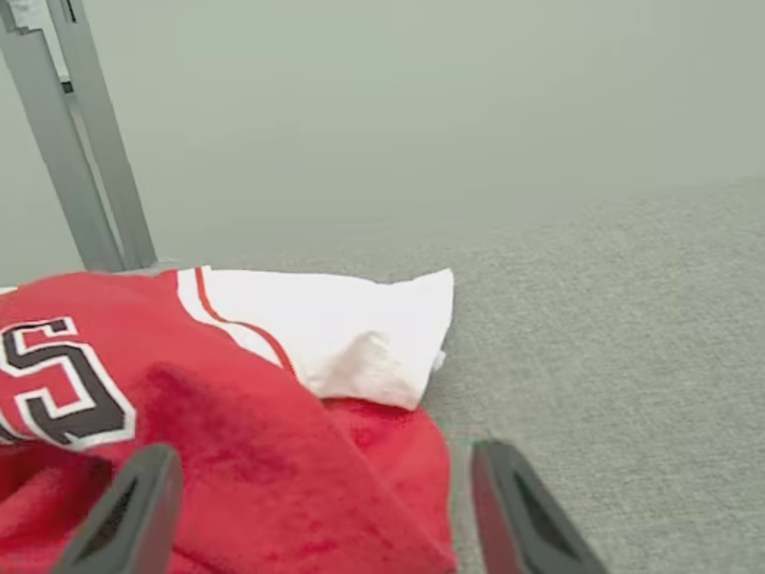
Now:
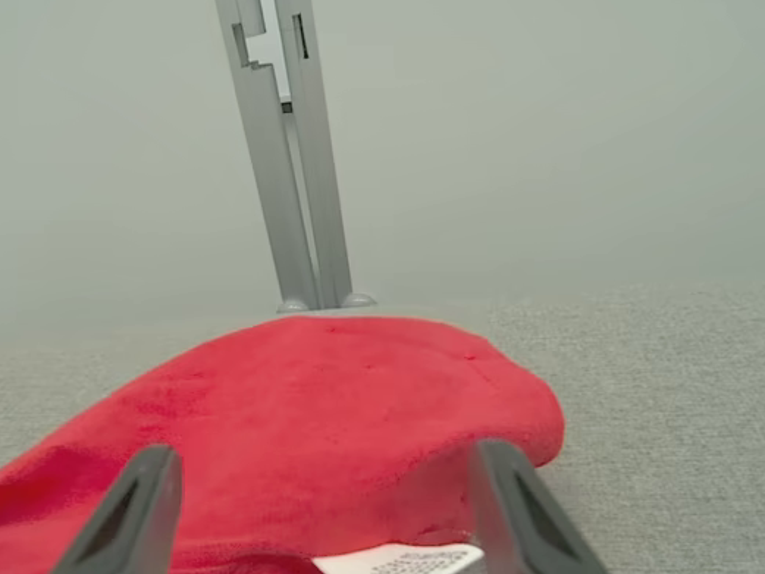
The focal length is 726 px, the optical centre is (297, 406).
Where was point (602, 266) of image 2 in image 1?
[389, 218]
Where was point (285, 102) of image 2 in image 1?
[65, 80]
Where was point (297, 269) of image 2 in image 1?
[97, 238]
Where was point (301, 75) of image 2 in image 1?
[71, 39]
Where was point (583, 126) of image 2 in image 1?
[354, 84]
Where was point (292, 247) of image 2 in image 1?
[89, 218]
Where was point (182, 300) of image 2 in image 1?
out of view
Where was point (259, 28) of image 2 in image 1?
out of view
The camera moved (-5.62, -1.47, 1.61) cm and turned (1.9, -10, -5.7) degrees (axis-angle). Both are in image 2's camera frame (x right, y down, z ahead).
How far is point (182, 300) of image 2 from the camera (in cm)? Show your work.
In image 1: out of view, so can't triangulate
Depth ≈ 77.9 cm
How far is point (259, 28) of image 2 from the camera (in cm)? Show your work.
In image 1: out of view, so can't triangulate
Depth ≈ 62.4 cm
